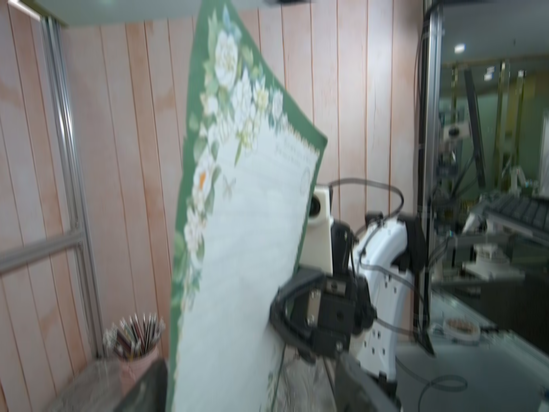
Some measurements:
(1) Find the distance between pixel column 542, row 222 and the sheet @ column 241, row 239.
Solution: approximately 0.802 m
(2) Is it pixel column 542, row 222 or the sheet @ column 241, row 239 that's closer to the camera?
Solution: the sheet @ column 241, row 239
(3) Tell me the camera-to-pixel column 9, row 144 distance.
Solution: approximately 0.570 m
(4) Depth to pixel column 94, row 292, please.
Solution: approximately 0.768 m
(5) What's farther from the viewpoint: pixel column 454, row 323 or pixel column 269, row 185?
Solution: pixel column 454, row 323
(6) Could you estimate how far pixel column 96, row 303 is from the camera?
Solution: approximately 0.769 m
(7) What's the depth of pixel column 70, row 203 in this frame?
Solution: approximately 0.724 m
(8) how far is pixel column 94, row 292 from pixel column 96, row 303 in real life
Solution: approximately 0.031 m
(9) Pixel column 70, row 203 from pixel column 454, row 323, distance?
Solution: approximately 1.208 m
